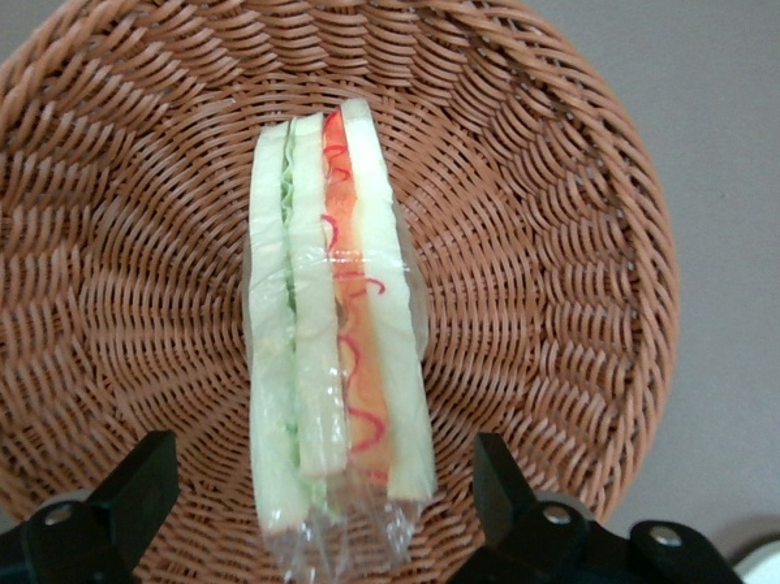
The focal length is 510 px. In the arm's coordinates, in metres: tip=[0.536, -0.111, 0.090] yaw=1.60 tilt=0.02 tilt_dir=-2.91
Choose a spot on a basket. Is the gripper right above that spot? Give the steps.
Basket: pixel (98, 173)
Where the gripper would land: (329, 440)
Offset right in the picture ~ -0.106 m
Offset up in the picture ~ 0.089 m
Picture right, in the arm's axes = (cos(yaw), sin(yaw)) = (cos(1.60), sin(1.60)) = (-0.029, 1.000)
Picture up, in the arm's axes = (-sin(yaw), cos(yaw)) = (-1.000, -0.029)
Move = offset right * picture right + offset up * picture up = -0.106 * (-0.029, 1.000) + 0.089 * (-1.000, -0.029) = (-0.086, -0.109) m
New position = tip + move = (0.536, -0.111) + (-0.086, -0.109) = (0.450, -0.220) m
Length of the move = sqrt((-0.086)**2 + (-0.109)**2) = 0.139 m
Lined up (within 0.02 m)? 0.139 >= 0.02, so no
